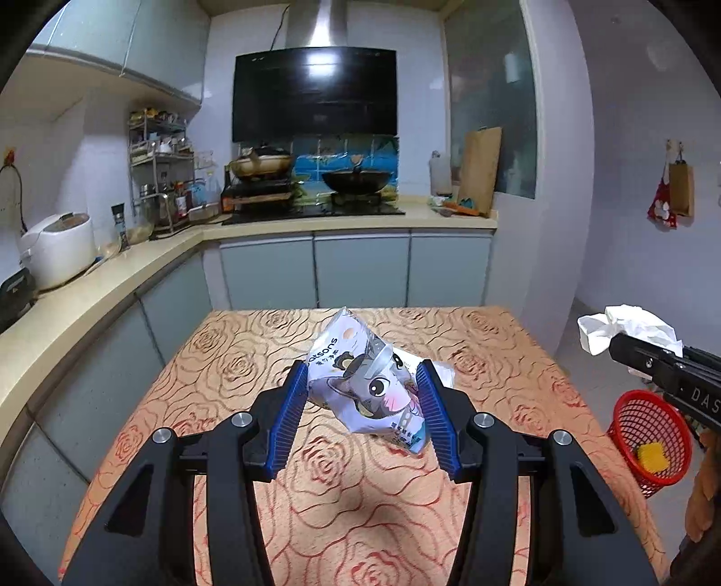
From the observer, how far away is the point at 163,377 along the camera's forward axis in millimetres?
352

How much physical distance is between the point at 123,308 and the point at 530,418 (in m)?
0.79

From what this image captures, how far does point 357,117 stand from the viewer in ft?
3.87

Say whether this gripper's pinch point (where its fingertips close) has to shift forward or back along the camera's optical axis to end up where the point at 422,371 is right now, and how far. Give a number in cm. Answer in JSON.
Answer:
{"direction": "back", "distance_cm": 2.1}

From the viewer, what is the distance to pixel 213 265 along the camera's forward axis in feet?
3.16

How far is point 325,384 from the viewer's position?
11.6 centimetres

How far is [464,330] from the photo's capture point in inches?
19.09

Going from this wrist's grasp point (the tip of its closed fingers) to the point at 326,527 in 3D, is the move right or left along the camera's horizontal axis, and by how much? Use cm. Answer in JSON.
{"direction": "left", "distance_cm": 3.1}

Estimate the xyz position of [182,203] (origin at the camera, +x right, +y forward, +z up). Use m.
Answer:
(-0.842, 1.061, 0.456)

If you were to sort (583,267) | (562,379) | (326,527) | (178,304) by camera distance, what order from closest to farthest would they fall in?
(326,527) → (562,379) → (178,304) → (583,267)

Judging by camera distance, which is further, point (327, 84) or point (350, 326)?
point (327, 84)

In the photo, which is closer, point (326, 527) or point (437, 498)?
point (326, 527)

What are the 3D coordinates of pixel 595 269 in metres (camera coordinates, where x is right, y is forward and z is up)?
(1.935, 1.670, 0.246)

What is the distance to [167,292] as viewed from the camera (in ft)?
2.21

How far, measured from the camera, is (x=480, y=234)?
41.59 inches

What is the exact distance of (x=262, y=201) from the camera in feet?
3.26

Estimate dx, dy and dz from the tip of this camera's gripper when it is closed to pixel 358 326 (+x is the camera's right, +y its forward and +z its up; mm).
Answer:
(-1, 4, 22)

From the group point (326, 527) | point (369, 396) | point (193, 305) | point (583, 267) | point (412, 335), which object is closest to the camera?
point (369, 396)

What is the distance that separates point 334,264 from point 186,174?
101.4 centimetres

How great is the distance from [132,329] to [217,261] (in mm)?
517

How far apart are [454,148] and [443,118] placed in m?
0.21

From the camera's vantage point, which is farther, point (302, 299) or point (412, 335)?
point (302, 299)

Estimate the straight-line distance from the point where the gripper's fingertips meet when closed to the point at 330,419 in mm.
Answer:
214

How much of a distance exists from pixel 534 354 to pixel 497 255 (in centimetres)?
76.7

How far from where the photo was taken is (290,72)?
1.00m

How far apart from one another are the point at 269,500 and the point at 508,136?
1255mm

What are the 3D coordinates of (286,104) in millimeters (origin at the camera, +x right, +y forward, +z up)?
(-363, 1091, 960)
